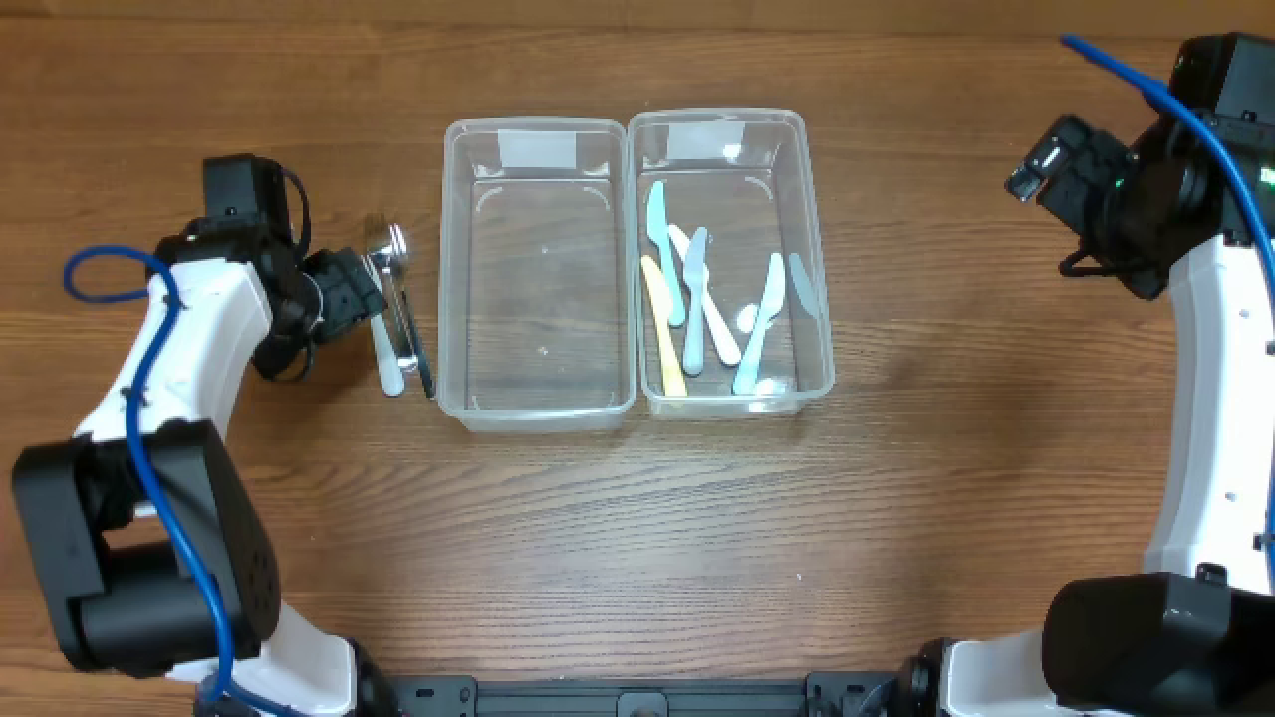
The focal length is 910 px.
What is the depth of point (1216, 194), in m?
0.472
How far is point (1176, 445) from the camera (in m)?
0.474
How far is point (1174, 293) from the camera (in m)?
0.498
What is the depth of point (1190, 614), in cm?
40.6
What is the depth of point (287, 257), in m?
0.655
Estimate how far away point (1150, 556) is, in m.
0.458
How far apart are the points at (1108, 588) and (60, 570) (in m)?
0.516
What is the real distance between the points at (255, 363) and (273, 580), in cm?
35.7
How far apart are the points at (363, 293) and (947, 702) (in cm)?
58.4
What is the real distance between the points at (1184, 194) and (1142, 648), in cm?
23.8
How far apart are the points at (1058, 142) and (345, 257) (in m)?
0.596
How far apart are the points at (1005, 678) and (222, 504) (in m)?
0.495
